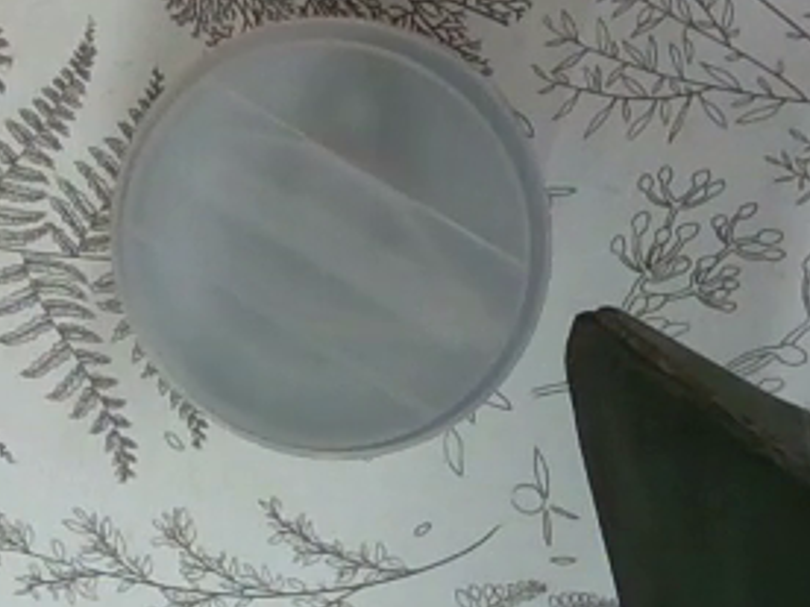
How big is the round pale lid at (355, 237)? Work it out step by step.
Actual size ≈ 6.8 cm
Edge pixels: (112, 237), (547, 237)
Size in pixels = 547 - 112 = 435 px
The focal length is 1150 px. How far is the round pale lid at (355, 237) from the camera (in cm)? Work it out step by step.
Distance from the camera = focal length * actual size / size in pixels = 1150 * 6.8 / 435 = 18.0 cm
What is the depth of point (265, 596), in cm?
25.9
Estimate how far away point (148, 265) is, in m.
0.18
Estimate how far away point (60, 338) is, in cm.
26.2
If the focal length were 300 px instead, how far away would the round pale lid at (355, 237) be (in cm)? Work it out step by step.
Distance from the camera = focal length * actual size / size in pixels = 300 * 6.8 / 435 = 4.7 cm
